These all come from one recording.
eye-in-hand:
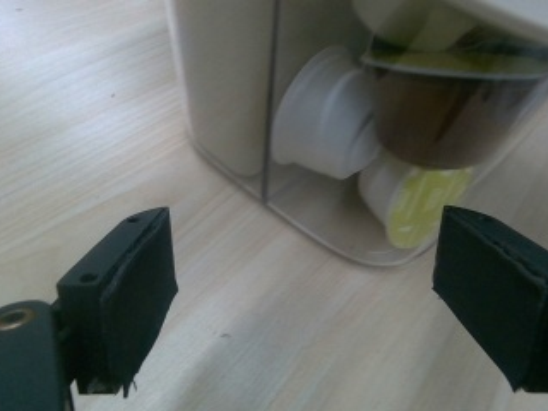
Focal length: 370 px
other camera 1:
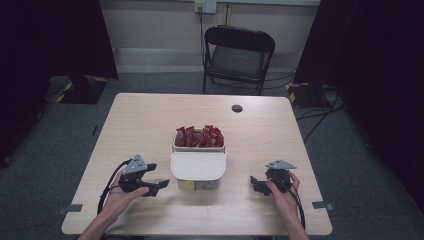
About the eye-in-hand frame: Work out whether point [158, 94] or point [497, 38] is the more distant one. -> point [158, 94]
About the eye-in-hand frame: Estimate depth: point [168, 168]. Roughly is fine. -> approx. 20 cm
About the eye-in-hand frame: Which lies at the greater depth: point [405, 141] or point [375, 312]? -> point [375, 312]
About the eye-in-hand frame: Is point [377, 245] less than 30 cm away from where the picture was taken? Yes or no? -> yes
